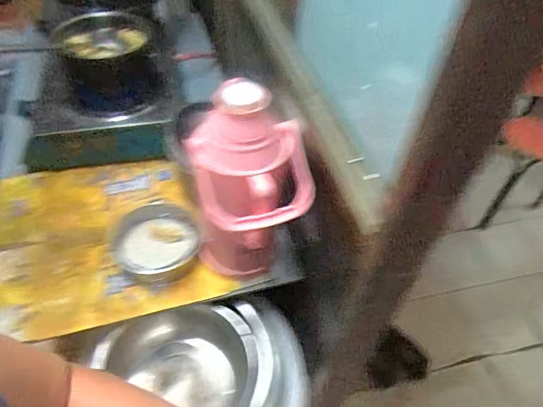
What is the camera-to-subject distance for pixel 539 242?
1939 millimetres

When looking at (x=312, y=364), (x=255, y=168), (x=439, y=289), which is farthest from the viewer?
(x=439, y=289)

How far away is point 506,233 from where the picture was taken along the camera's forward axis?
194.7 cm

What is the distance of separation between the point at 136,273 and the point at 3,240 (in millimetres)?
306

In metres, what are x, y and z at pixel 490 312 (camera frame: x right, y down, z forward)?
(0.884, 0.438, 1.698)

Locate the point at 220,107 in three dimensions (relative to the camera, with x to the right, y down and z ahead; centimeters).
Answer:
(-7.1, -13.2, 58.0)

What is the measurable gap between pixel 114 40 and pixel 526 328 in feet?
5.753

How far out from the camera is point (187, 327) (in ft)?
2.634

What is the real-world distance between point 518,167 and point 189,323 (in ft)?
5.299

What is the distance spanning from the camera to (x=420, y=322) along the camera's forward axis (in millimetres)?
1676

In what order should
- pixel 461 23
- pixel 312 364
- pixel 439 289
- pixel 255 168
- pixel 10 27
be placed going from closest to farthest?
pixel 255 168
pixel 461 23
pixel 312 364
pixel 10 27
pixel 439 289

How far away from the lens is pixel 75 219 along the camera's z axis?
34.54 inches

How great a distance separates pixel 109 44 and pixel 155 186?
0.312 meters

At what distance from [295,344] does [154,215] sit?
43.0 centimetres

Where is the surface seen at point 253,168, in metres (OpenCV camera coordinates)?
(-0.026, -0.051, 0.608)

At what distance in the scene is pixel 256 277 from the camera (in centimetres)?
80.2

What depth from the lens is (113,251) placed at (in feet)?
2.722

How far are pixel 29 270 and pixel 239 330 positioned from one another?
41.6 centimetres

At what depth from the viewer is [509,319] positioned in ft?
5.510

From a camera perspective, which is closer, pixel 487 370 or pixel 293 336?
pixel 293 336

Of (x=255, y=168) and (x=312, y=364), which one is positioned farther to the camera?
(x=312, y=364)

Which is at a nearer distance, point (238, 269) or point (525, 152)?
point (238, 269)

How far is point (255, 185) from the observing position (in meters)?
0.610
